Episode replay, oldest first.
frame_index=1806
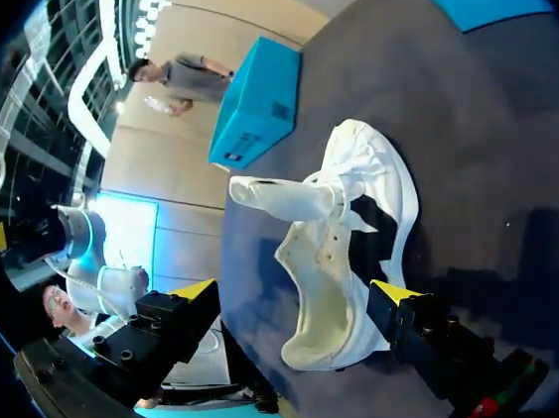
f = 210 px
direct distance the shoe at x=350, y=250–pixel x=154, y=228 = 1852 mm.
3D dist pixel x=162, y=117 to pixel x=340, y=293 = 2231 mm.
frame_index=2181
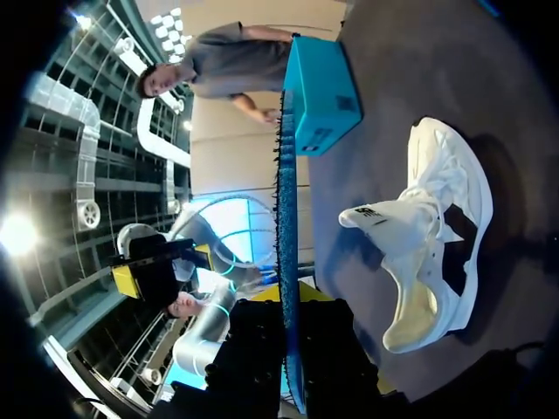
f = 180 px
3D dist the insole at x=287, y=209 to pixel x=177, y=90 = 6884 mm.
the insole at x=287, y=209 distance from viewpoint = 81 mm.
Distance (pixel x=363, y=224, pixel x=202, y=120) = 2307 mm.
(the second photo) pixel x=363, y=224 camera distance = 132 mm.
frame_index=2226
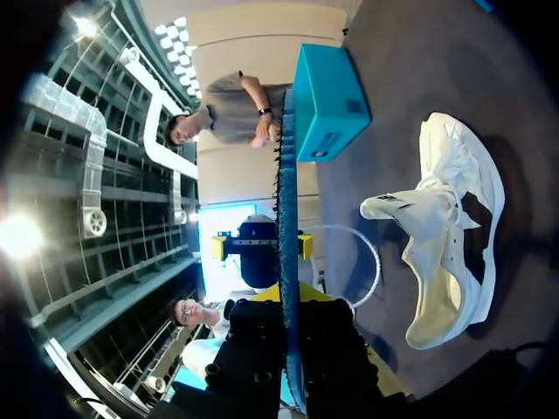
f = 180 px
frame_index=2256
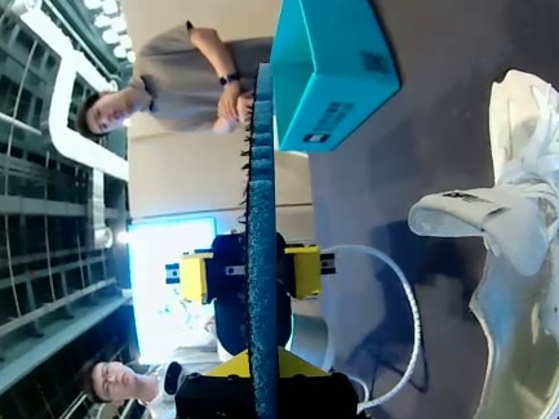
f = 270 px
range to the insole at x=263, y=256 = 73 mm.
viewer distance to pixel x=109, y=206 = 5318 mm.
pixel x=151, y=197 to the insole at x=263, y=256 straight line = 2053 mm.
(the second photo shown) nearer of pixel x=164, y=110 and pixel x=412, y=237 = Pixel x=412, y=237.
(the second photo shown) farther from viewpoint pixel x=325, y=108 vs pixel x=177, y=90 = Pixel x=177, y=90.
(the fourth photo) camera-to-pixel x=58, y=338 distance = 3369 mm.
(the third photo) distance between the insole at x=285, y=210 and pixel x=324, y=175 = 797 mm.
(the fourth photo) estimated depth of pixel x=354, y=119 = 503 mm.
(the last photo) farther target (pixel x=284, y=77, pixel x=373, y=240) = Pixel x=284, y=77.
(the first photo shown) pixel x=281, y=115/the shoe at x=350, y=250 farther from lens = Pixel x=281, y=115.
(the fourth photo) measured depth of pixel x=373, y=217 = 508 mm.
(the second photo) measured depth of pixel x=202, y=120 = 1809 mm.
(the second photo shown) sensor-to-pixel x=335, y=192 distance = 622 mm.
